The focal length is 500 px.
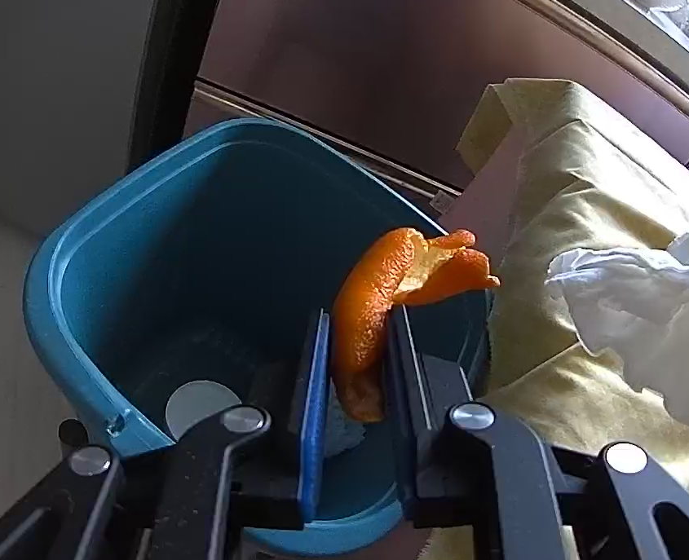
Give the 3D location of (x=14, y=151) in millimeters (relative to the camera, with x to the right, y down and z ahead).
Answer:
(-530, -182, 656)

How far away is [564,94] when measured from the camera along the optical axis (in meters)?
0.391

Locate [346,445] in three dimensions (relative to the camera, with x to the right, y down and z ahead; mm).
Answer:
(1, 107, 310)

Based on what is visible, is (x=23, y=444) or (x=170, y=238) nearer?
(x=170, y=238)

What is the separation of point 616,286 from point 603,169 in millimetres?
220

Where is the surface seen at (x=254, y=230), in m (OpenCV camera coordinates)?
(-0.059, -0.032, 0.324)

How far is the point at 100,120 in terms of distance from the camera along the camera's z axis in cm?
59.3

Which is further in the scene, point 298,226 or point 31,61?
point 31,61

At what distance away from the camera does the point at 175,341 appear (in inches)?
14.57

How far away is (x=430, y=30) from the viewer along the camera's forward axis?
53.7 centimetres

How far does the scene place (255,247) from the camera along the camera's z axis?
0.334 m

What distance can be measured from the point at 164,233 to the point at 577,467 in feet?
0.818

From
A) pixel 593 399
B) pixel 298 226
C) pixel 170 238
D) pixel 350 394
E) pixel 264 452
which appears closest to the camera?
pixel 264 452

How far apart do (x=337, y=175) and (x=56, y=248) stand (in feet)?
0.541

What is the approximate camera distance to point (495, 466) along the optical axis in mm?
71

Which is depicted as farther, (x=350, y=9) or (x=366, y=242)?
(x=350, y=9)

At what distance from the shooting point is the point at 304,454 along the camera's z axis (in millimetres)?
81

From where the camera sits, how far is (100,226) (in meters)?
0.210

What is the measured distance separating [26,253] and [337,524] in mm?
915

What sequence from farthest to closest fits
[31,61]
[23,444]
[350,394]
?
[23,444]
[31,61]
[350,394]

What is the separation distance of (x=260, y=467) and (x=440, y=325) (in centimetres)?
21.7

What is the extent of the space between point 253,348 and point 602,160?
301 mm

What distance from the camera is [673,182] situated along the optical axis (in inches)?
14.50
